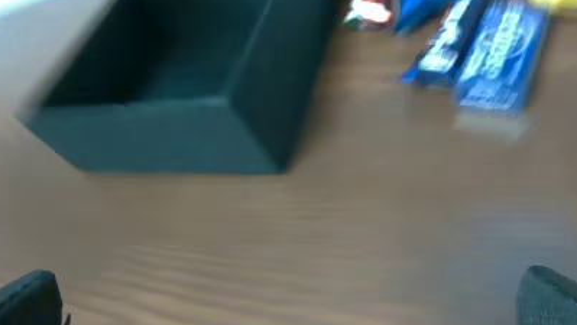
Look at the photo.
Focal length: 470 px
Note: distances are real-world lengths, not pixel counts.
(1) Measure pixel 0,91 to pixel 343,263, straight line.
Solution: 55.0 centimetres
(2) Does pixel 0,91 appear deeper in the image than pixel 402,13?
Solution: yes
(3) Tell me the distance from the viewpoint to pixel 29,184.
Solution: 44.1 centimetres
(4) What depth does the camera see pixel 530,70 at?
Solution: 26.9 centimetres
(5) How far is pixel 402,13 from pixel 378,301?
Solution: 21.1 centimetres
(6) Distance of pixel 29,184 relative to pixel 469,155?
Solution: 38.9 centimetres
(7) Checking: how far is pixel 378,301 from my camera right now?
Solution: 24.4 centimetres
(8) Please report the distance between the lens and pixel 469,155.
Solution: 27.2 centimetres
